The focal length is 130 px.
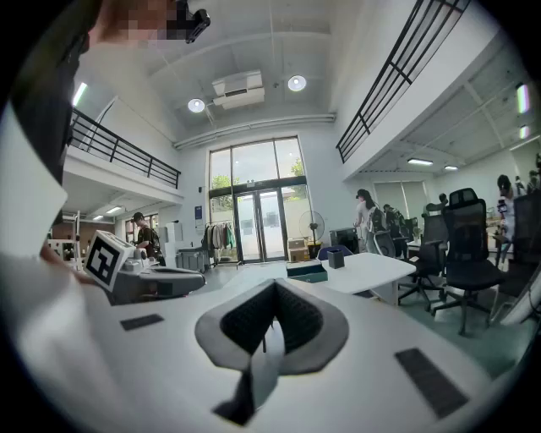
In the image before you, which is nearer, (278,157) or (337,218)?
(337,218)

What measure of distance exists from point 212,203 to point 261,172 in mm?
2163

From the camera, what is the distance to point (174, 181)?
414.6 cm

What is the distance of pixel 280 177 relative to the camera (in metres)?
4.449

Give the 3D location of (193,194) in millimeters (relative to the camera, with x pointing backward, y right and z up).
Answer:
(-4256, -3059, 786)

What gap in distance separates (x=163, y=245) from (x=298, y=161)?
5830 mm

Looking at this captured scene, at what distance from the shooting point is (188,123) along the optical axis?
4002 mm

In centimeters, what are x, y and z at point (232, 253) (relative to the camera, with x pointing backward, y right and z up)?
(-436.5, -154.8, -138.3)

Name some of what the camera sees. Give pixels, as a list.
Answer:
- box (308, 271)

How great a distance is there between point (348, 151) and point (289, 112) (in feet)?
8.911

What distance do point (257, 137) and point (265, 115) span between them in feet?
3.123

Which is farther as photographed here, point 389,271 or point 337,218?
point 337,218

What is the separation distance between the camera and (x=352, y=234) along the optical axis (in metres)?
3.133

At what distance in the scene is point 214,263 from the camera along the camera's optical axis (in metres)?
4.073

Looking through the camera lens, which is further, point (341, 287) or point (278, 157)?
point (278, 157)

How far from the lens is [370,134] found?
219.5 centimetres

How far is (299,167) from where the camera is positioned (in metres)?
4.464

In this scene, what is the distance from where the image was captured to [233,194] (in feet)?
14.506
